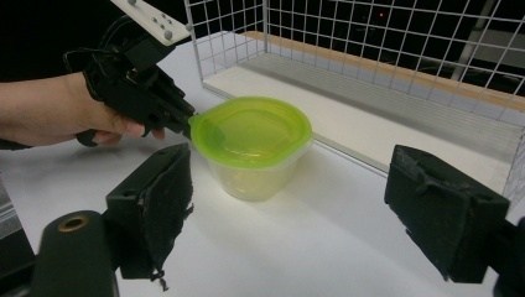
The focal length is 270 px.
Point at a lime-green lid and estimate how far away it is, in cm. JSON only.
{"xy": [230, 133], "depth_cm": 26.0}
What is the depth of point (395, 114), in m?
0.334
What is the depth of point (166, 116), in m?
0.258
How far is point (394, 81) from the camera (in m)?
0.407
